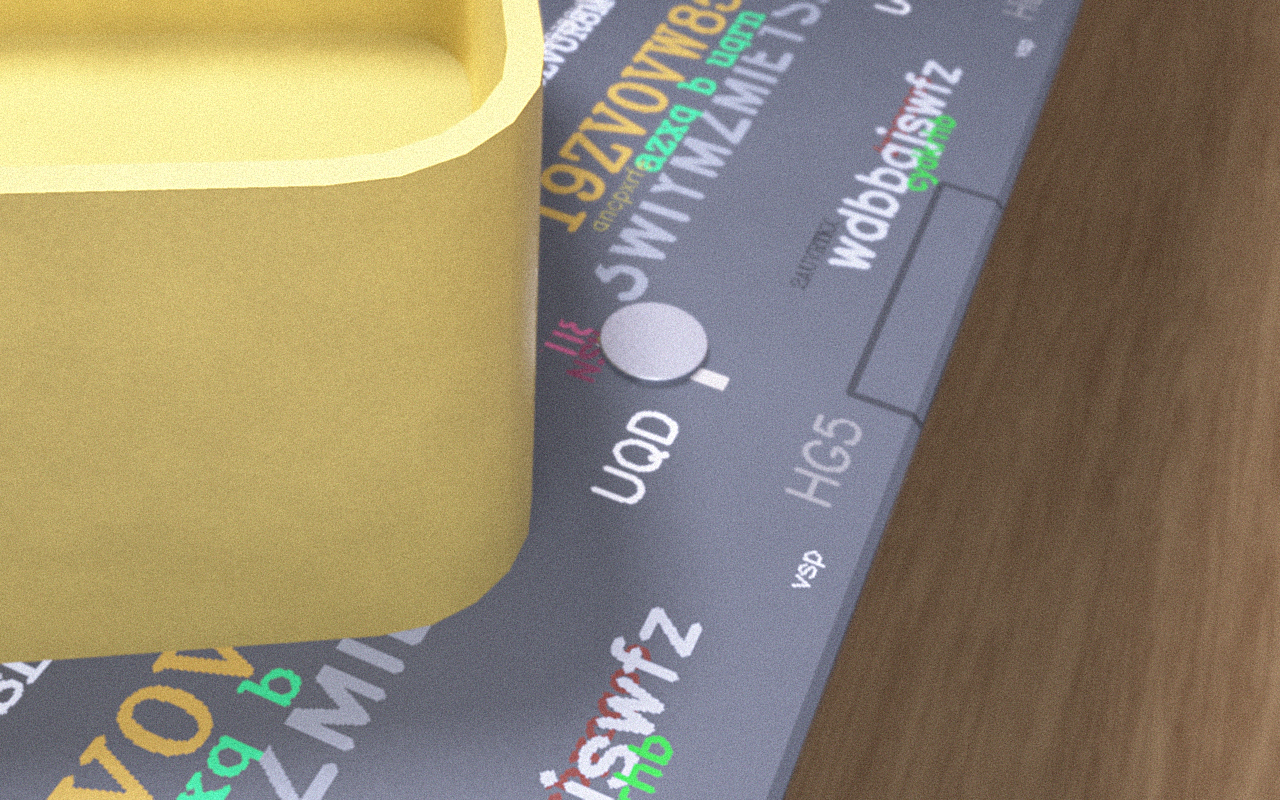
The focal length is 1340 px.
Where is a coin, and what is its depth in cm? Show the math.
Pixel: (653, 344)
Edge pixels: (599, 344), (707, 344)
Span in pixels = 707 − 599 = 108 px
Real span ≈ 2.0 cm
Depth = focal length × real span ÷ span in pixels = 1340 × 2.0 ÷ 108 = 24.8 cm
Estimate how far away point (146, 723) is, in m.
0.186
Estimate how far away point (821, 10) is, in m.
0.325
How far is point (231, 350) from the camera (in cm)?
15.1
